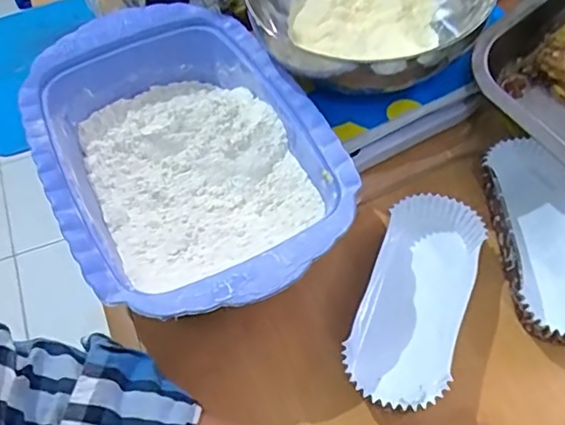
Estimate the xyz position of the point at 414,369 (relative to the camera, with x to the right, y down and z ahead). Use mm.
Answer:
(81, 96, 351)

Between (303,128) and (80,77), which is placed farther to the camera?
(80,77)

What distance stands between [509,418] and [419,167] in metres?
0.190

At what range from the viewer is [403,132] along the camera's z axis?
1.414 ft

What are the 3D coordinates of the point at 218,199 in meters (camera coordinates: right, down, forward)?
(-0.046, -0.009, 0.410)

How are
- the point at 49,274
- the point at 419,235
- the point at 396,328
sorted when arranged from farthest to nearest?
the point at 49,274
the point at 419,235
the point at 396,328

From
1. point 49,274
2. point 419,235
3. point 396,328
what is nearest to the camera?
point 396,328

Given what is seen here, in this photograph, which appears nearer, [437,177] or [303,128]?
[303,128]

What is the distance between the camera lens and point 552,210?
411mm

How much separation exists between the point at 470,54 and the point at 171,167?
0.746 ft

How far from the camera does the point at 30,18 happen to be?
0.588 metres

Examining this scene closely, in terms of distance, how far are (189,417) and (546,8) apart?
37.3cm

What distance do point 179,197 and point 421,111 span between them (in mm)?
187

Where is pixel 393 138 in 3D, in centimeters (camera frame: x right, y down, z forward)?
(8.2, -5.4, 43.0)

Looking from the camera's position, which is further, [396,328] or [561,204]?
[561,204]

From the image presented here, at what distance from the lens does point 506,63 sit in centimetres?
43.2

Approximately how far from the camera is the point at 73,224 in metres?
0.344

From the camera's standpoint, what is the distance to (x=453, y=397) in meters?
0.335

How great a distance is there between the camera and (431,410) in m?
0.331

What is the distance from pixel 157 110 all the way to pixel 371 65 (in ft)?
0.614

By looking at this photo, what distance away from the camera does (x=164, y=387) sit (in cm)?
30.3

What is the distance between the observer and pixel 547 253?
384 mm

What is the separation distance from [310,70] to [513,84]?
0.159 m
